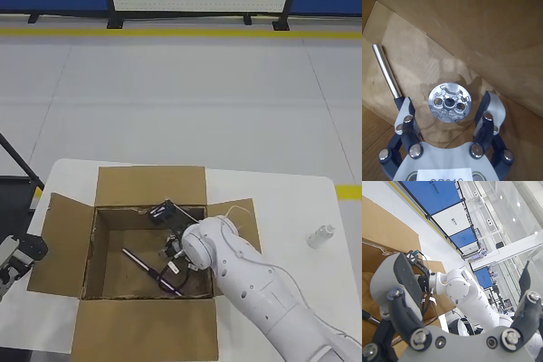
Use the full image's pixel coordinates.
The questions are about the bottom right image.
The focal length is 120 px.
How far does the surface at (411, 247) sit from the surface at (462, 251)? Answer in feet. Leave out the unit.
17.0
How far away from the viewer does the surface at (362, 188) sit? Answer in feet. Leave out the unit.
4.6
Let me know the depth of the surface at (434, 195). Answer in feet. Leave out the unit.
8.5
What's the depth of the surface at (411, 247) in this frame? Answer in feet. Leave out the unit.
1.5
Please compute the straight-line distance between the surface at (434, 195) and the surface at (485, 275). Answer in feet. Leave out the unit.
14.9
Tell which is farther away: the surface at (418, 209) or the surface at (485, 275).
surface at (485, 275)
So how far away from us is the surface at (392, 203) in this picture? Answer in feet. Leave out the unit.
6.3
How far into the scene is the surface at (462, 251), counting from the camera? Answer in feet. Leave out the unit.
18.2
